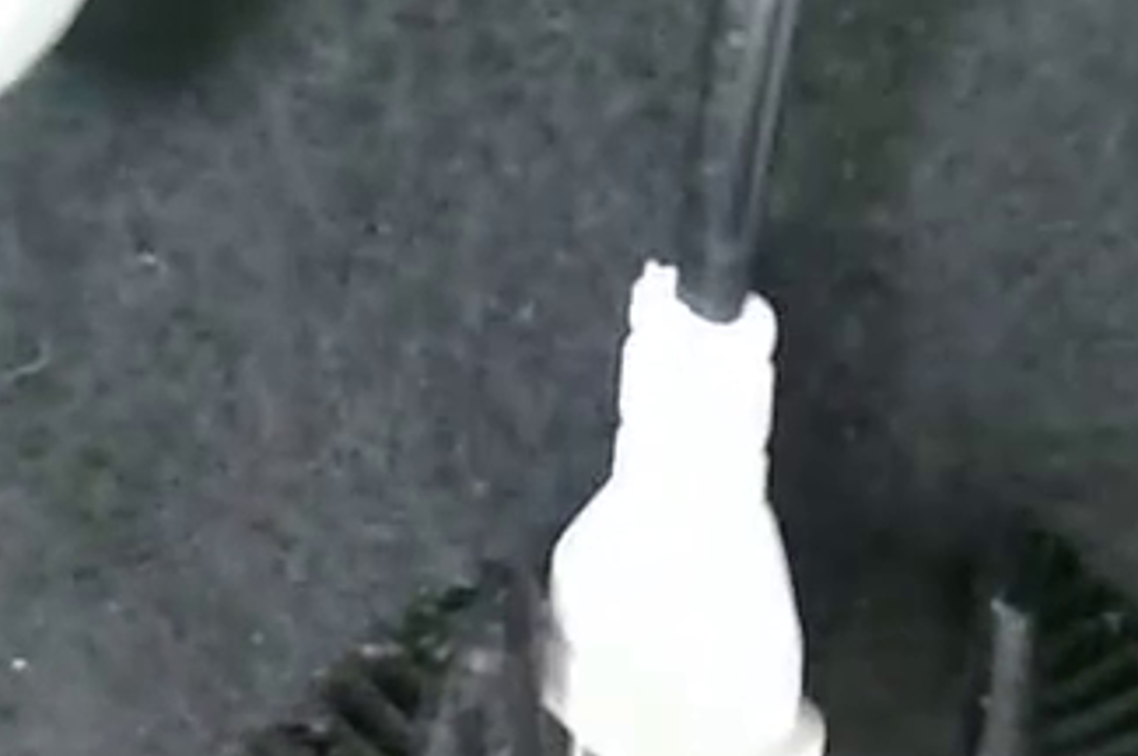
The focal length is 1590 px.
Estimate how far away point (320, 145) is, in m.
0.108
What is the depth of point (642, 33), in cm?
10.2
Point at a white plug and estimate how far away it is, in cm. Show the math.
Pixel: (677, 652)
Edges: (551, 593), (784, 564)
Span in the image = √((784 − 551)² + (593 − 564)²) = 235 px
True span ≈ 1.8 cm
Depth = focal length × true span / span in the image = 1590 × 1.8 / 235 = 12.2 cm
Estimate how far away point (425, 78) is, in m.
0.105
